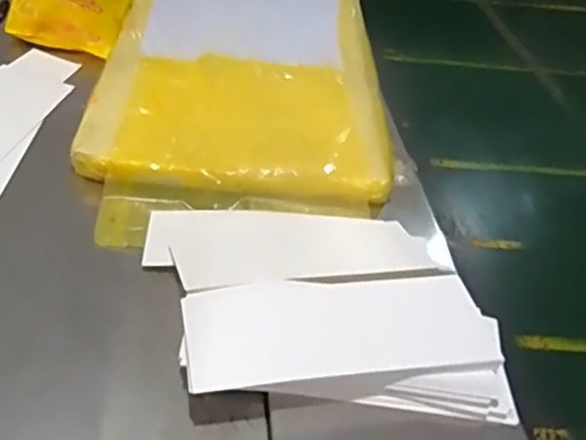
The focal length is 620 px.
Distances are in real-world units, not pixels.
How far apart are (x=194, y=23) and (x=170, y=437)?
2.562 ft

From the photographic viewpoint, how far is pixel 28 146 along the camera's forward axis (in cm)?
91.7

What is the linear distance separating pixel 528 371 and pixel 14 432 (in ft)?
1.899

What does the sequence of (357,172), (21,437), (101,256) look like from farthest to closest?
(357,172) > (101,256) > (21,437)

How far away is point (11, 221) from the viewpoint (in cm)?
80.9

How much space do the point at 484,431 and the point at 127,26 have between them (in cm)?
89.5

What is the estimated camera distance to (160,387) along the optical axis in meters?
0.666

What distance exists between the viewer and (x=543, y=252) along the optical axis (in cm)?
105.4

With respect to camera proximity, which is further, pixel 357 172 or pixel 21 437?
pixel 357 172

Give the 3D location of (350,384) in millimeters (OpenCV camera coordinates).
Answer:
(56, 162, 668)

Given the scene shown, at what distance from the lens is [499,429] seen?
0.712 m

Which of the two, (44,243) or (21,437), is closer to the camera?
(21,437)

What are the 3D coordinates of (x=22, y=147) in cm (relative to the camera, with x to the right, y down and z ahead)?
(-41.2, -11.0, 91.2)

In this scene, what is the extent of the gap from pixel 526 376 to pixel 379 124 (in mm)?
408

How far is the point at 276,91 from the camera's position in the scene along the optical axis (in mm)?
1011

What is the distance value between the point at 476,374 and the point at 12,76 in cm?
87.0

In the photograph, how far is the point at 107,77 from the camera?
3.294ft

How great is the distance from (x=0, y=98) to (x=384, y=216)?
25.70 inches

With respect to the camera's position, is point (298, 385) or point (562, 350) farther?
point (562, 350)

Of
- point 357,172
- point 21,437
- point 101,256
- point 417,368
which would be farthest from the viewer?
point 357,172

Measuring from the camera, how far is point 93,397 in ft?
2.116

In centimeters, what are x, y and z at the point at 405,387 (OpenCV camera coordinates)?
(11.3, 16.8, 68.5)

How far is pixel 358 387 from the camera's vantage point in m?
0.675
